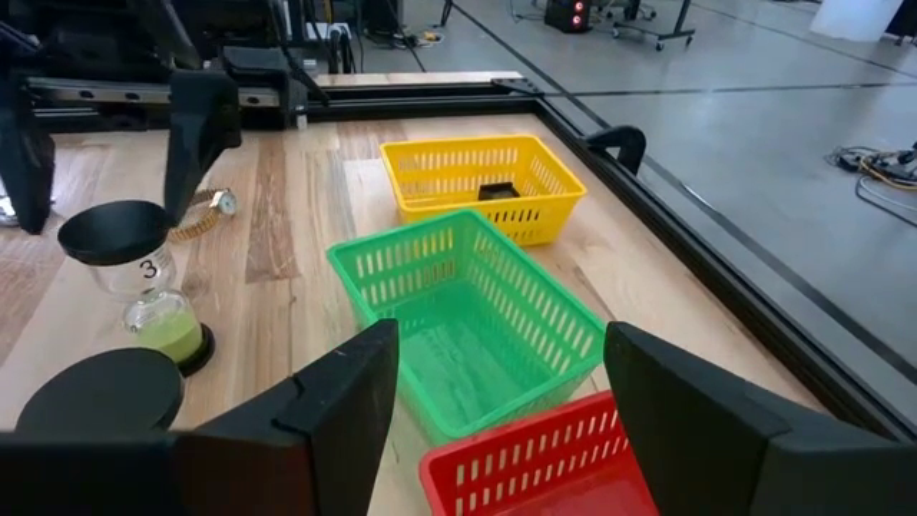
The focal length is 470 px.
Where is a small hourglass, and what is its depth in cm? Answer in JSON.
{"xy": [112, 235], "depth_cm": 22.5}
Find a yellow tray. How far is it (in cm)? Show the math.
Location: (440, 169)
Opposite edges: (396, 195), (584, 187)
Apparent size = √((584 − 396)² + (195 − 187)²) = 188 px
Actual size ≈ 17.1 cm
Depth = focal length × actual size / apparent size = 470 × 17.1 / 188 = 42.8 cm
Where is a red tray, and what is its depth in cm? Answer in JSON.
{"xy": [549, 465], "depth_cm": 23.1}
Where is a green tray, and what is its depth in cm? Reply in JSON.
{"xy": [502, 336], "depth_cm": 32.3}
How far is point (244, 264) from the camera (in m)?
0.36
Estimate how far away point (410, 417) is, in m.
0.27
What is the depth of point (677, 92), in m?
3.48
